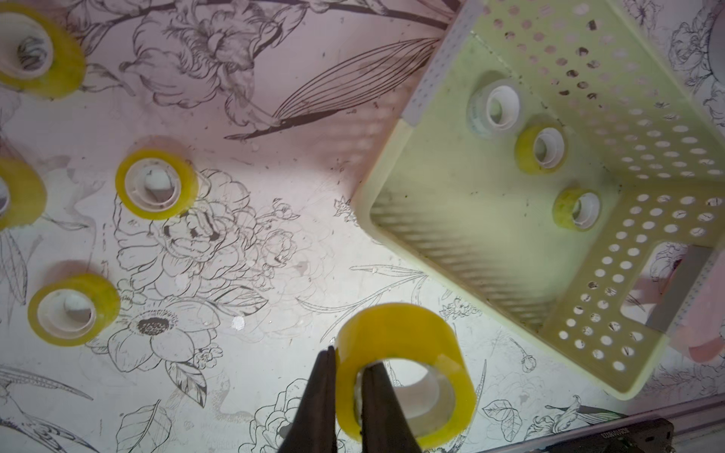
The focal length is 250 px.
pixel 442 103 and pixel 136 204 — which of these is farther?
pixel 442 103

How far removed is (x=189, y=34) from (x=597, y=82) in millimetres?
324

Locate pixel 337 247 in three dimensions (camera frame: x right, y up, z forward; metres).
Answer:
(-0.015, -0.021, 0.233)

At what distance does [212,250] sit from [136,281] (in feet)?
0.202

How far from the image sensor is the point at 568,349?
264 mm

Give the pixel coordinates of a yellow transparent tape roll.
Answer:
[404, 337]

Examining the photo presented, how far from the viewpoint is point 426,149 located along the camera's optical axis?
236 mm

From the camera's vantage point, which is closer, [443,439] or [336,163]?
[443,439]

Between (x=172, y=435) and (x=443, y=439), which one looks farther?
(x=172, y=435)

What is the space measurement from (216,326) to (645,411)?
1.849ft

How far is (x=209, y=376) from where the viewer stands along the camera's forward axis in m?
0.224

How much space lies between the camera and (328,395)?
0.221ft

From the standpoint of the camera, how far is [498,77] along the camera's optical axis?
0.787ft

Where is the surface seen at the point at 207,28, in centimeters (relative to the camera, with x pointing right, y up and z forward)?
(-11.1, 13.7, 19.2)

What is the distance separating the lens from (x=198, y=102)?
0.647 ft

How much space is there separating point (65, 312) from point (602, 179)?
51.8 centimetres

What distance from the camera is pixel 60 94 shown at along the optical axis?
17.7 cm

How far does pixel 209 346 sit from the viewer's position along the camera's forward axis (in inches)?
8.71
